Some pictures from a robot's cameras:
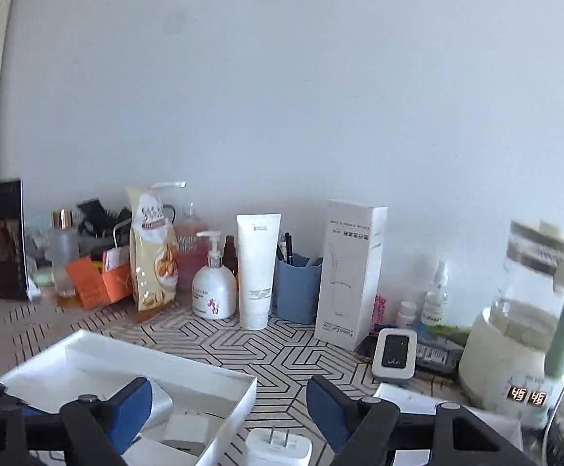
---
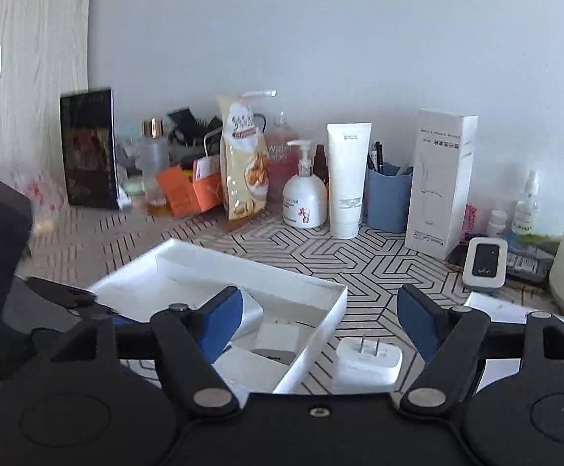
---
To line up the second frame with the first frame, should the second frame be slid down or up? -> down
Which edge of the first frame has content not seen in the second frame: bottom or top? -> top
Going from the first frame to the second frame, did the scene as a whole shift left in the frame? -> no
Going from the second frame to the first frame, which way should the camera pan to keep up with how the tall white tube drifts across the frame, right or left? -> left
